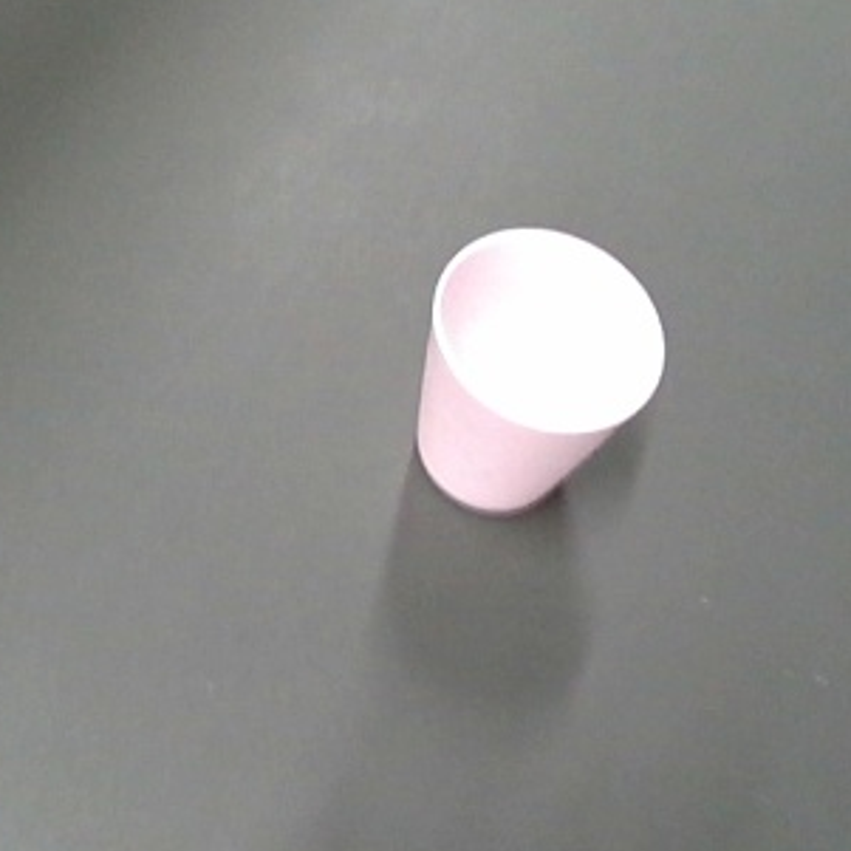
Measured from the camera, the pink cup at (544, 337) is 38 centimetres away.
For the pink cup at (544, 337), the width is 10 centimetres.
